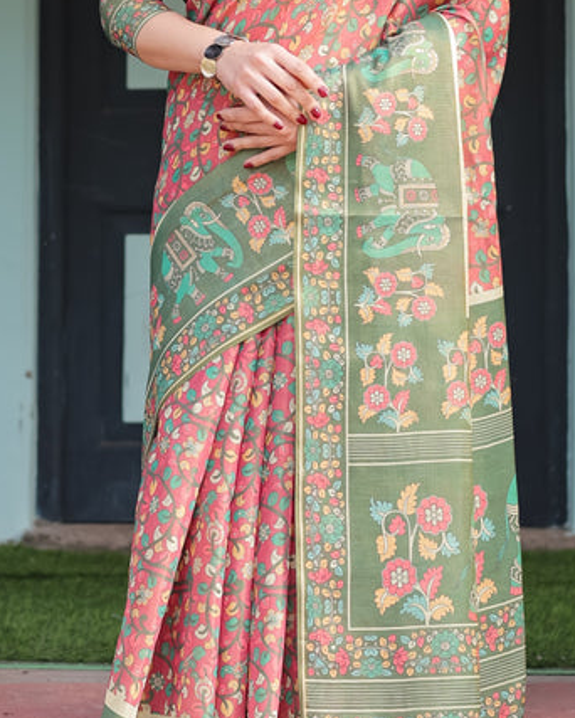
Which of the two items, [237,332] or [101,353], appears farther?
[101,353]

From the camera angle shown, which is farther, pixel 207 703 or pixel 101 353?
pixel 101 353

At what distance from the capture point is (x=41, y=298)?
16.2ft

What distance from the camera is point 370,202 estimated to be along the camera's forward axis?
239 centimetres

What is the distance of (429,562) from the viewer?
2.37 metres

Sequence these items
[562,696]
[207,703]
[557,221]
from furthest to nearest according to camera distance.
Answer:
1. [557,221]
2. [562,696]
3. [207,703]

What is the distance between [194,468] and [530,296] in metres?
2.71

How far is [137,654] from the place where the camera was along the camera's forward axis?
236 cm

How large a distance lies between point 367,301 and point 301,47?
0.38 m

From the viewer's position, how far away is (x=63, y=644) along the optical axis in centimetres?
343

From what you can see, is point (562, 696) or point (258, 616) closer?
point (258, 616)

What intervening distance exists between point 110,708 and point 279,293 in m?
0.61

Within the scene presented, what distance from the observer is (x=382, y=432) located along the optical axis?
2.37 m

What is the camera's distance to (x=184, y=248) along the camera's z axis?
248cm

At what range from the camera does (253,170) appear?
95.9 inches

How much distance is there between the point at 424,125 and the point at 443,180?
0.27 feet

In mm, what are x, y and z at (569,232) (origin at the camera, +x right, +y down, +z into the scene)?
(800, -358, 4875)

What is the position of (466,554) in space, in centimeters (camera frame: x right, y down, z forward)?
(25, 27, 238)

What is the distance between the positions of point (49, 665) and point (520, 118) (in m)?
2.34

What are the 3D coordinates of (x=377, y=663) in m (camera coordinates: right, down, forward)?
(0.12, 0.41, 2.36)

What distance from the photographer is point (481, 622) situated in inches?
97.1

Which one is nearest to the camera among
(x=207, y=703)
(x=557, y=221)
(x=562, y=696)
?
(x=207, y=703)

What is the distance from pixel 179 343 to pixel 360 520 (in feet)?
1.19
